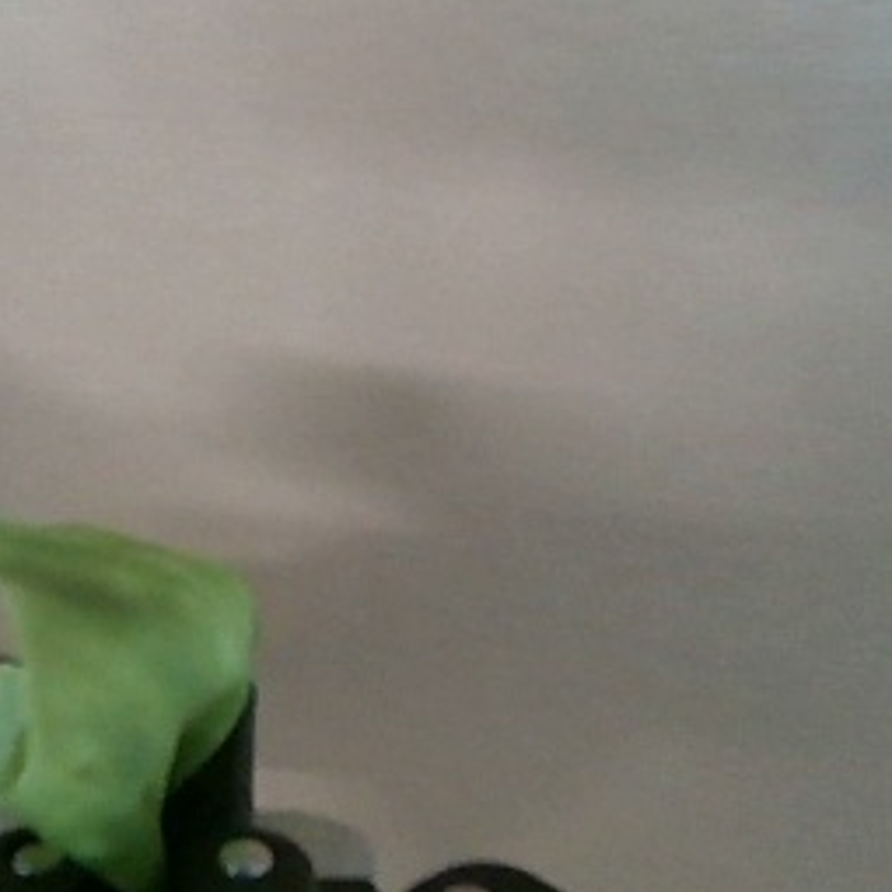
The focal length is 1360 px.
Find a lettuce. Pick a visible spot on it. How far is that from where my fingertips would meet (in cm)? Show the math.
Where the fingertips would meet: at (174, 796), depth ≈ 16.4 cm
Lettuce: at (103, 683), depth ≈ 13.1 cm
Forward = object depth − fingertip depth = 13.1 − 16.4 = -3.3 cm
Right of the fingertips ≈ -0.5 cm
Down from the fingertips ≈ -2.4 cm
Distance = √(forward² + right² + down²) = √((-3.3)² + (-0.5)² + (-2.4)²) = 4.1 cm
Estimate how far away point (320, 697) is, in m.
0.215
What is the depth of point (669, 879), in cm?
22.0
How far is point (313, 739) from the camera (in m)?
0.217
